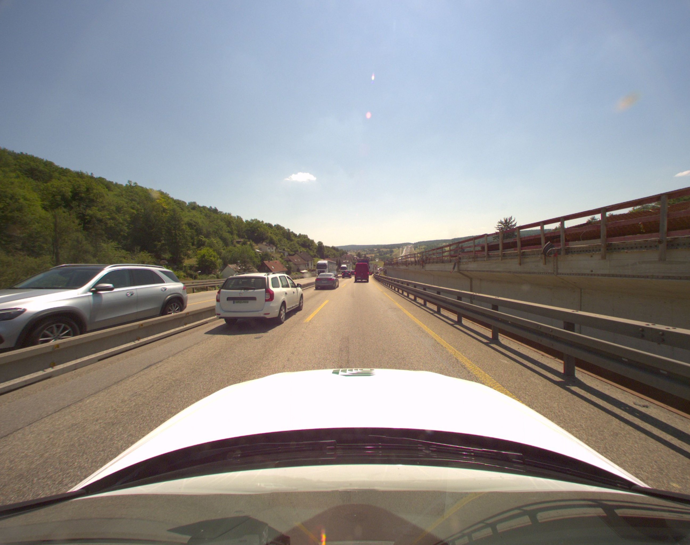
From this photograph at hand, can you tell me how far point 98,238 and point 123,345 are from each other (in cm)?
6414

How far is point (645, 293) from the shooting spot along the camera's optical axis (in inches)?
343

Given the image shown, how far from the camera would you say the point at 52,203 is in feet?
205

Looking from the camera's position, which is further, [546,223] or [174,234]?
[174,234]

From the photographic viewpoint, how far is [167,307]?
7.47 meters

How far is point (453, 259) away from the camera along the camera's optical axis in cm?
2233

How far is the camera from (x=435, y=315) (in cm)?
890

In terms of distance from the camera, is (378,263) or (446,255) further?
(378,263)

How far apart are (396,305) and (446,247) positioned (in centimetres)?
1447

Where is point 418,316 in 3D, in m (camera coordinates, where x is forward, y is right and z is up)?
(8.84, 2.36, -1.53)

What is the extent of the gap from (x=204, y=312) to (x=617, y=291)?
573 inches

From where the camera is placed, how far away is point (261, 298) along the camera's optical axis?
6.51m

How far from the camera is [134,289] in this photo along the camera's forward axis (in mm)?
6462

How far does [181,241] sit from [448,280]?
82.1 m

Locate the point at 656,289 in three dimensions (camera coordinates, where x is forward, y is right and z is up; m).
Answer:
(8.03, 9.55, -0.57)

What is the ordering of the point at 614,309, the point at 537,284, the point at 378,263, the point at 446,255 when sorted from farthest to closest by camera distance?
the point at 378,263 → the point at 446,255 → the point at 537,284 → the point at 614,309

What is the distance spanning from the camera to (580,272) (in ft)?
32.8

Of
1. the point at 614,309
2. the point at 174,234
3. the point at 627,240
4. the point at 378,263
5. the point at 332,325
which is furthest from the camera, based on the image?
the point at 174,234

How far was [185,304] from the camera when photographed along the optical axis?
8.28 m

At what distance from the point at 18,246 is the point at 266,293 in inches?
2694

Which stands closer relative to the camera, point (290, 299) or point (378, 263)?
point (290, 299)

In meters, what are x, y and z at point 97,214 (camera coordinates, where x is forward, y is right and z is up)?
(65.37, -64.05, 14.10)

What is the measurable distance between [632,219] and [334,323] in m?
11.6
